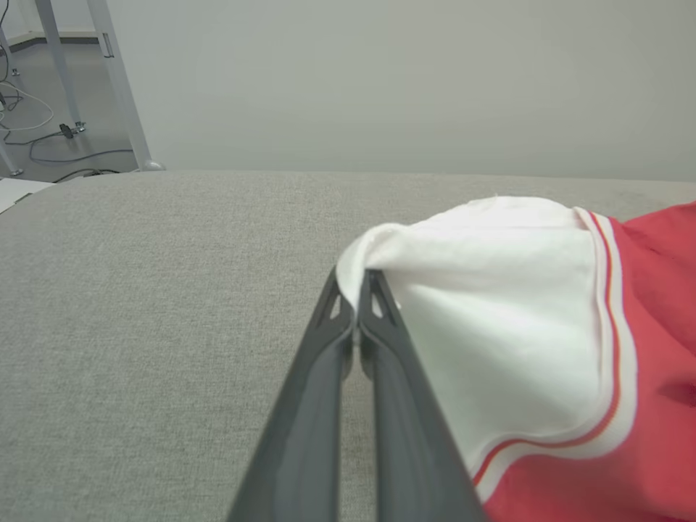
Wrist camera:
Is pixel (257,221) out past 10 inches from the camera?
Yes.
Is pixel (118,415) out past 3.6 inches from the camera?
Yes.
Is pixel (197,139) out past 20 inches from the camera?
Yes.
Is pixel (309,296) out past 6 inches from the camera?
Yes.
